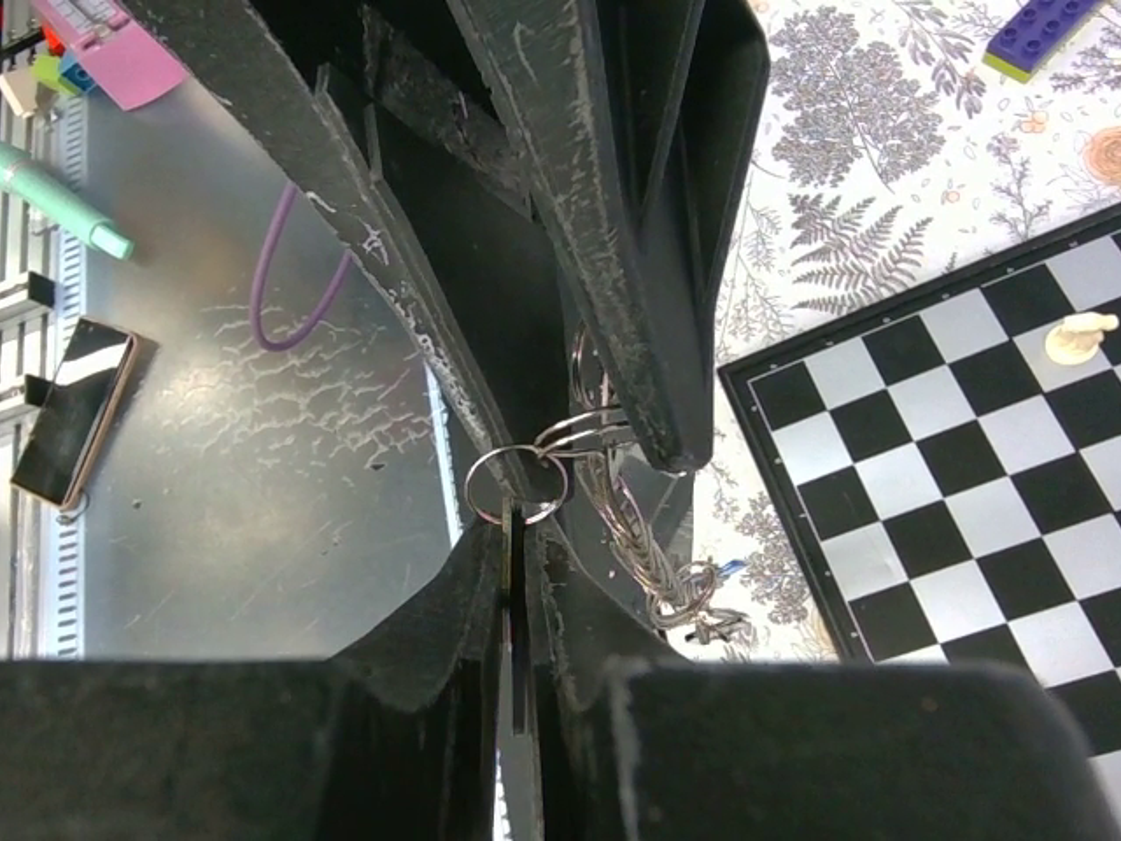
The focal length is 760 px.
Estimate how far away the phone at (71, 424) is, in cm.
66.1
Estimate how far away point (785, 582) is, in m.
0.456
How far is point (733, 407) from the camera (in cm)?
47.3
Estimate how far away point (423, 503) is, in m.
0.544
